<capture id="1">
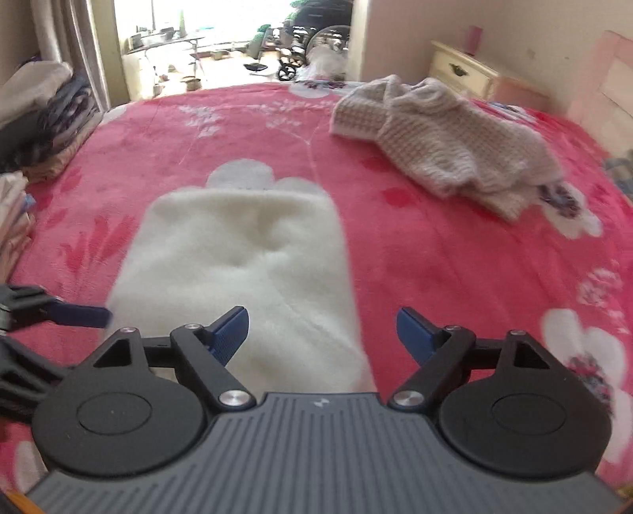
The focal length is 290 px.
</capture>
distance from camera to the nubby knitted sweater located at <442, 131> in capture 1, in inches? Approximately 17.9 inches.
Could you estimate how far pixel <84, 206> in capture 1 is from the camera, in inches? I'd say 14.5 inches.
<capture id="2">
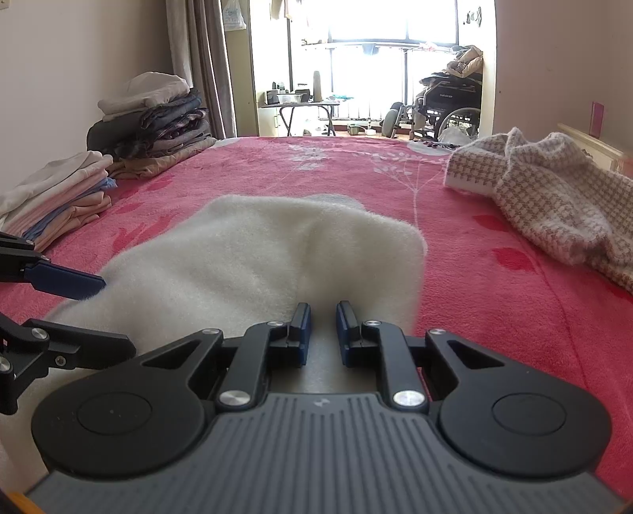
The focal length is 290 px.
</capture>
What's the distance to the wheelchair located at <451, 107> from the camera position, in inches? Around 67.6 inches.
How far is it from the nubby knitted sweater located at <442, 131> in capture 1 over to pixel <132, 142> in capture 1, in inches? Best guess: 23.4 inches.
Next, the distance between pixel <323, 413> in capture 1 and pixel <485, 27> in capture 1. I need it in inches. About 73.7 inches.
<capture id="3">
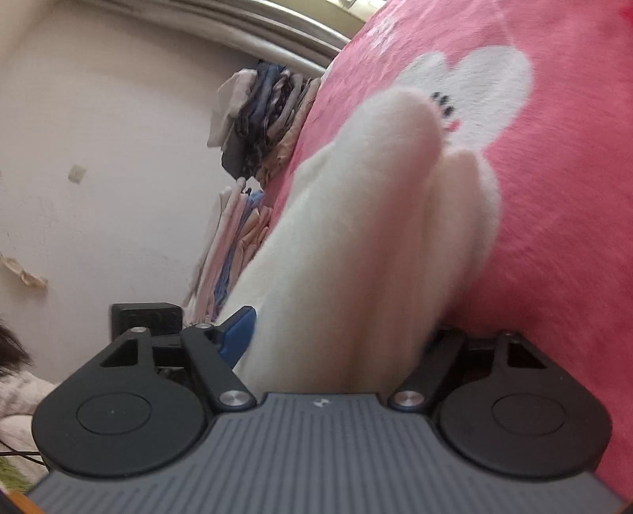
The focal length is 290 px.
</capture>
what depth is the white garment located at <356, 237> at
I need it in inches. 3.0 inches or so.
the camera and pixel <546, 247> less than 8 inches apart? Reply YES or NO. YES
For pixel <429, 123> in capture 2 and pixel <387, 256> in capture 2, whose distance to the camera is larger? I think pixel <429, 123> in capture 2.
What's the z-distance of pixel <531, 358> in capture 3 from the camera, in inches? It's roughly 2.8 inches from the lens.
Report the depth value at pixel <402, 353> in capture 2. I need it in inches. 3.1 inches, roughly.
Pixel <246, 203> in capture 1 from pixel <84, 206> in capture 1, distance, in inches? About 12.5 inches apart.
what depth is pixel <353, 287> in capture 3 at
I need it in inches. 3.0 inches, roughly.
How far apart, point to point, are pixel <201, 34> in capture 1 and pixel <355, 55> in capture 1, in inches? About 43.3 inches apart.
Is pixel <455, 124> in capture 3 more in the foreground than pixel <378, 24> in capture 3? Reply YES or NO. YES
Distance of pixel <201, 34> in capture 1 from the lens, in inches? Depth: 61.9 inches.
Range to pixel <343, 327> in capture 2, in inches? 4.4 inches.
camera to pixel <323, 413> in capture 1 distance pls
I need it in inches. That's 2.0 inches.
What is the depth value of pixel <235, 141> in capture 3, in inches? The camera is 25.3 inches from pixel <235, 141> in capture 3.
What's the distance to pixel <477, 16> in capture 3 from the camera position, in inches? The camera is 6.8 inches from pixel <477, 16> in capture 3.
